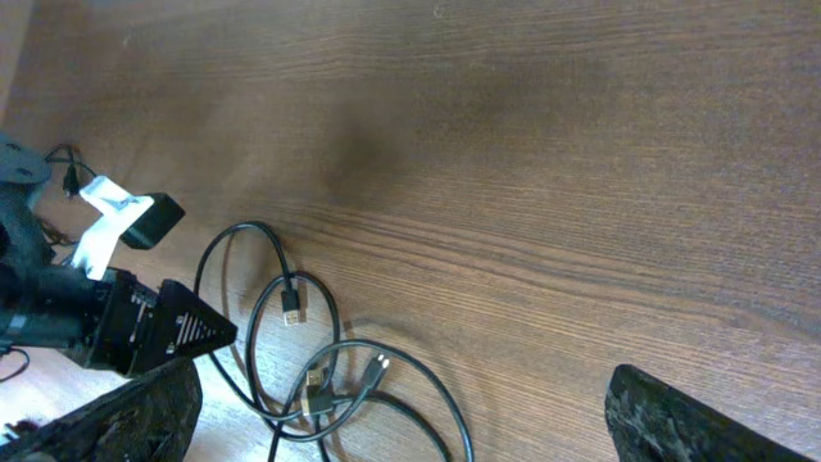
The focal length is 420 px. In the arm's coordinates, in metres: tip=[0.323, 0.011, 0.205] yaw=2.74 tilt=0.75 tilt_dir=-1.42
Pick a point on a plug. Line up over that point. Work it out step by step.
Plug: at (317, 399)
Going straight down, the gripper lands at: (548, 337)
Error right in the image ≈ -0.188 m
Error up in the image ≈ -0.056 m
Image right, in the arm's axes = (cos(yaw), sin(yaw)) = (cos(2.74), sin(2.74)) = (-0.920, 0.391)
Image up, in the arm's axes = (-sin(yaw), cos(yaw)) = (-0.391, -0.920)
Move = error right · image right + error up · image up = -0.188 · (-0.920, 0.391) + (-0.056) · (-0.391, -0.920) = (0.195, -0.022) m
Goal = tip + move = (0.323, 0.011) + (0.195, -0.022) = (0.518, -0.011) m
Distance to move = √(0.195² + (-0.022)²) = 0.196 m
Lined up already (within 0.02 m)? 0.196 ≥ 0.02, so no
